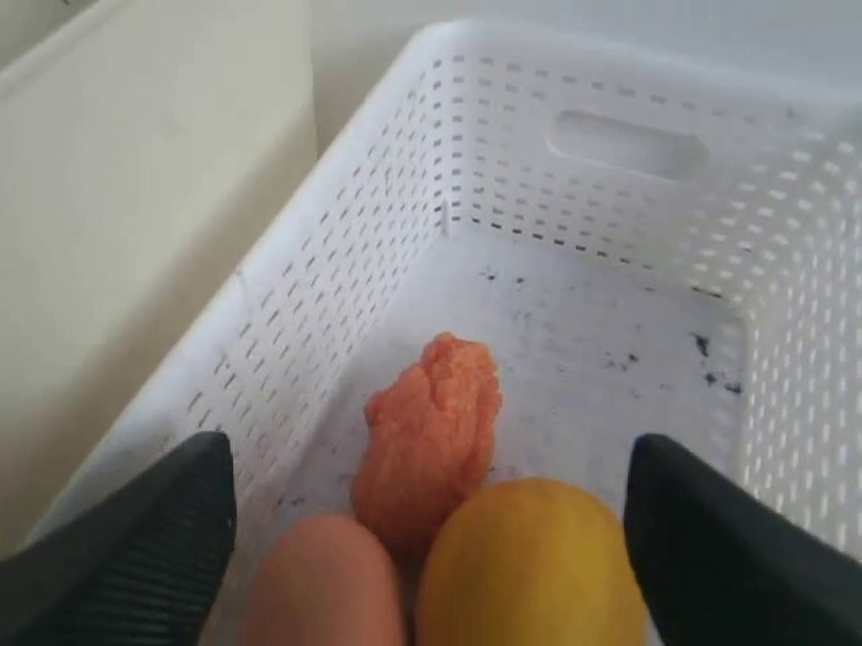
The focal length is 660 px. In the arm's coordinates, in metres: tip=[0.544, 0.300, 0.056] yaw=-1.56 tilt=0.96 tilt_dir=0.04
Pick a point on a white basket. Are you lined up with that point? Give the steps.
White basket: at (338, 310)
Where the gripper would land if lowered straight down: (435, 547)
Offset right in the image ~ -0.030 m
Offset up in the image ~ 0.070 m
Image right, in the arm's axes = (cos(yaw), sin(yaw)) = (cos(-1.56), sin(-1.56)) = (0.011, -1.000)
Image up, in the arm's axes = (-sin(yaw), cos(yaw)) = (1.000, 0.011)
Move = offset right * image right + offset up * image up = -0.030 * (0.011, -1.000) + 0.070 * (1.000, 0.011) = (0.070, 0.031) m
Target = tip + move = (0.544, 0.300) + (0.070, 0.031) = (0.614, 0.331) m
Distance to move = sqrt(0.070**2 + 0.031**2) = 0.077 m
Lined up (within 0.02 m)? 0.077 >= 0.02, so no
